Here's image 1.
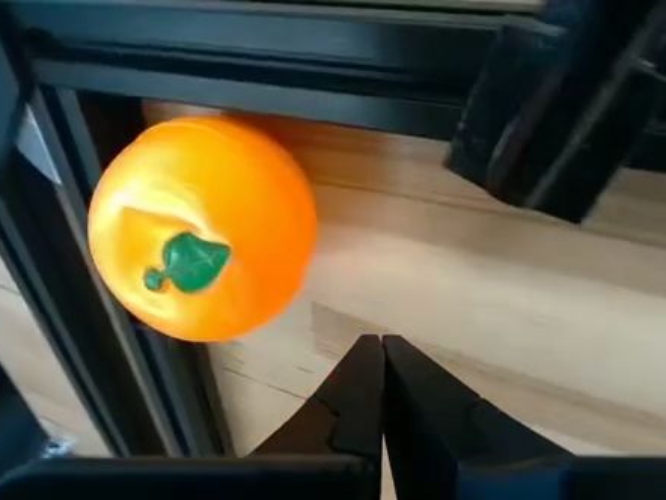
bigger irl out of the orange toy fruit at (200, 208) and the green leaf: the orange toy fruit
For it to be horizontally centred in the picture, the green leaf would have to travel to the right.
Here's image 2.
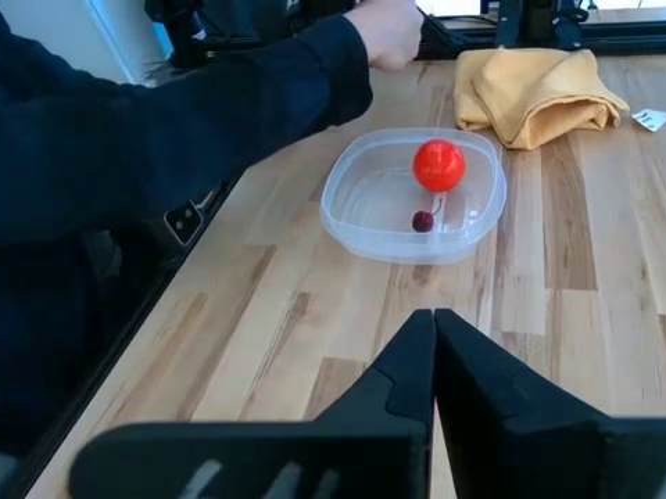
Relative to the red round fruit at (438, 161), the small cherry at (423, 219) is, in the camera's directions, 16 mm left, 59 mm down and 6 mm back.
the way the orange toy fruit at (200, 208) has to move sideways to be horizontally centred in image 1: right.
